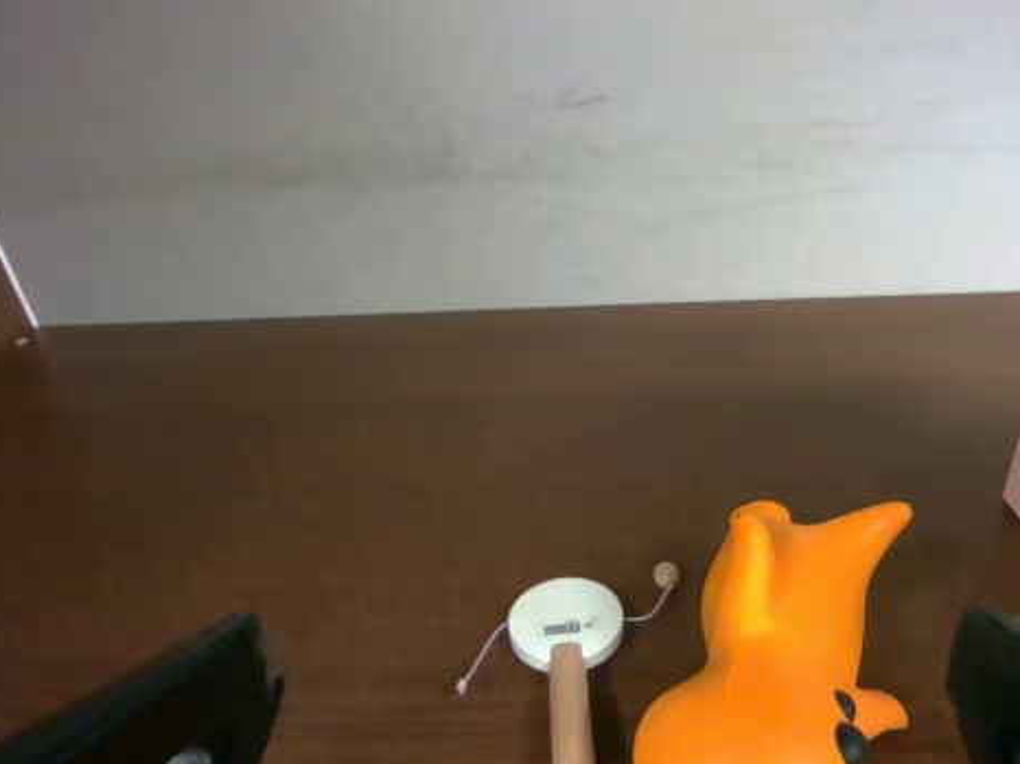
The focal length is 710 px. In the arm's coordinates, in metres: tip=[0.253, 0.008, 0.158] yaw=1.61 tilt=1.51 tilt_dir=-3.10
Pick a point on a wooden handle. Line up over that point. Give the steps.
Wooden handle: pixel (570, 725)
Where the gripper would land: below the picture
Offset right in the picture ≈ -0.023 m
Offset up in the picture ≈ 0.098 m
Picture right, in the arm's axes = (cos(yaw), sin(yaw)) = (cos(1.61), sin(1.61)) = (-0.039, 0.999)
Picture up, in the arm's axes = (-sin(yaw), cos(yaw)) = (-0.999, -0.039)
Move = offset right · picture right + offset up · picture up = -0.023 · (-0.039, 0.999) + 0.098 · (-0.999, -0.039) = (-0.097, -0.027) m
Goal = tip + move = (0.253, 0.008) + (-0.097, -0.027) = (0.156, -0.019) m
Length of the move = √((-0.097)² + (-0.027)²) = 0.101 m
Lined up already (within 0.02 m)? 0.101 ≥ 0.02, so no
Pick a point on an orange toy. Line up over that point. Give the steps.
Orange toy: pixel (765, 723)
Where the gripper would land: below the picture
Offset right in the picture ≈ 0.039 m
Offset up in the picture ≈ 0.067 m
Picture right, in the arm's axes = (cos(yaw), sin(yaw)) = (cos(1.61), sin(1.61)) = (-0.039, 0.999)
Picture up, in the arm's axes = (-sin(yaw), cos(yaw)) = (-0.999, -0.039)
Move = offset right · picture right + offset up · picture up = 0.039 · (-0.039, 0.999) + 0.067 · (-0.999, -0.039) = (-0.068, 0.036) m
Goal = tip + move = (0.253, 0.008) + (-0.068, 0.036) = (0.185, 0.044) m
Length of the move = √((-0.068)² + 0.036²) = 0.077 m
Lined up already (within 0.02 m)? 0.077 ≥ 0.02, so no
